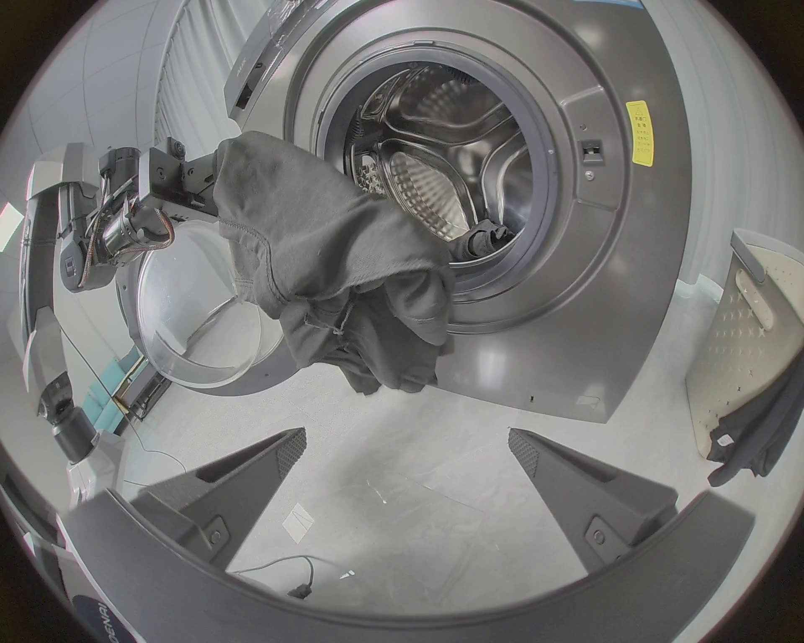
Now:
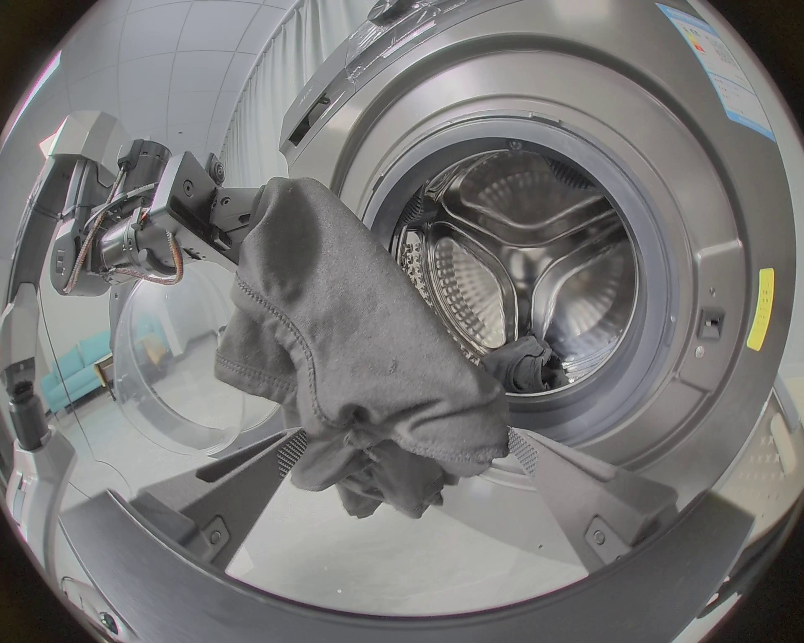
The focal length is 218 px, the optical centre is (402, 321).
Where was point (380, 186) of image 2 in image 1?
[322, 120]
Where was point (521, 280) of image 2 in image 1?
[472, 175]
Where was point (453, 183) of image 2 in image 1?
[392, 103]
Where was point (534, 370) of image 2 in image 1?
[485, 239]
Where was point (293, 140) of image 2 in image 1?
[239, 105]
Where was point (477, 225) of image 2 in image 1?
[421, 135]
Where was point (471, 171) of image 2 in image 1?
[406, 88]
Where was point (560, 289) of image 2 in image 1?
[505, 173]
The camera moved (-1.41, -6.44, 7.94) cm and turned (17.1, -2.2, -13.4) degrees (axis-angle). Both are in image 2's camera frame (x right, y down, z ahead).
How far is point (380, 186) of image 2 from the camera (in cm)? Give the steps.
In image 1: (322, 120)
Lens distortion: too large to triangulate
Depth ≈ 20.4 cm
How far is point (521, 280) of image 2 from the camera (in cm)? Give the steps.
In image 1: (472, 175)
Lens distortion: too large to triangulate
Depth ≈ 39.7 cm
